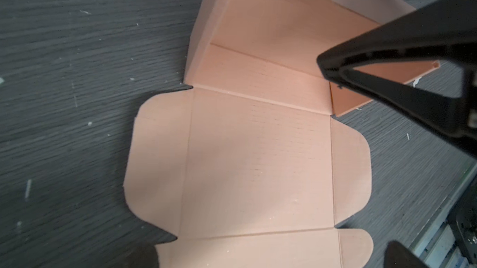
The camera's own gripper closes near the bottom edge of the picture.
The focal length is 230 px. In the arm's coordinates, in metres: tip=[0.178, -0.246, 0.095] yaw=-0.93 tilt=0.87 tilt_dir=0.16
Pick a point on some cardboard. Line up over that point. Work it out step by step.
Cardboard: pixel (248, 172)
Spot straight below the gripper: (207, 232)
Gap right in the picture ~ 0.030 m
Gap up in the picture ~ 0.040 m
Picture right, in the arm's axes = (cos(yaw), sin(yaw)) = (cos(-0.93), sin(-0.93)) = (0.598, -0.802)
Picture up, in the arm's axes = (-sin(yaw), cos(yaw)) = (0.802, 0.598)
Move = gap right * picture right + gap up * picture up = 0.030 * (0.598, -0.802) + 0.040 * (0.802, 0.598) = (0.050, 0.000) m
New position = tip + move = (0.178, -0.246) + (0.050, 0.000) = (0.228, -0.246) m
Distance to move = sqrt(0.050**2 + 0.000**2) = 0.050 m
Lined up already (within 0.02 m)? 0.050 >= 0.02, so no
